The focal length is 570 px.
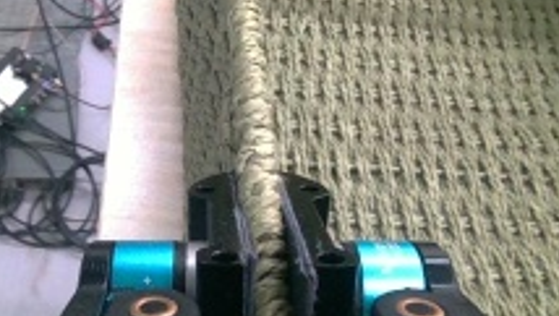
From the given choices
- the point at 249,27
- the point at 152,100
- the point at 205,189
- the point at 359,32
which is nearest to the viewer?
the point at 205,189

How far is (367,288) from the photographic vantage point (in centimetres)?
8.7

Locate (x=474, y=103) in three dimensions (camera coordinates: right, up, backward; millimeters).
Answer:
(96, 27, -305)

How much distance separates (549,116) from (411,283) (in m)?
0.255

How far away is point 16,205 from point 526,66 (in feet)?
2.805

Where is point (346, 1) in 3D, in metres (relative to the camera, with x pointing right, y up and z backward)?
(0.036, 0.087, -0.336)

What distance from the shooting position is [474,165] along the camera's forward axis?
0.276 metres

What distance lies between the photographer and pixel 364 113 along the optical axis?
11.09 inches

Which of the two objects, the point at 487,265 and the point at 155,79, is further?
the point at 155,79

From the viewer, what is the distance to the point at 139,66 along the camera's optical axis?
294mm

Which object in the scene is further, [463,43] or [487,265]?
[463,43]

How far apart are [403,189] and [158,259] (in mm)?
185

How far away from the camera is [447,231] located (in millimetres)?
248

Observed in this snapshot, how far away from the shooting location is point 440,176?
0.881 feet

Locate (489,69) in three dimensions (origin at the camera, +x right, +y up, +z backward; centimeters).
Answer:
(11.0, 4.6, -32.5)

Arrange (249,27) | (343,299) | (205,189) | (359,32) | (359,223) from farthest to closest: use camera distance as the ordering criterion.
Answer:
(359,32)
(359,223)
(249,27)
(205,189)
(343,299)

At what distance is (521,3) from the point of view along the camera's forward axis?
0.369 meters

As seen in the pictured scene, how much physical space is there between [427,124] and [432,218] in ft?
0.183

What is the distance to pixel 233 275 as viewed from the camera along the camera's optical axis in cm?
8.2

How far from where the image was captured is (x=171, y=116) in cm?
27.4

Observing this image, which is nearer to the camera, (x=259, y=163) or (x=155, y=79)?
(x=259, y=163)

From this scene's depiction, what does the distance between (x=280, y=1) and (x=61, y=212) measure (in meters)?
0.752

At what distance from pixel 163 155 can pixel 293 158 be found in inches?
2.35
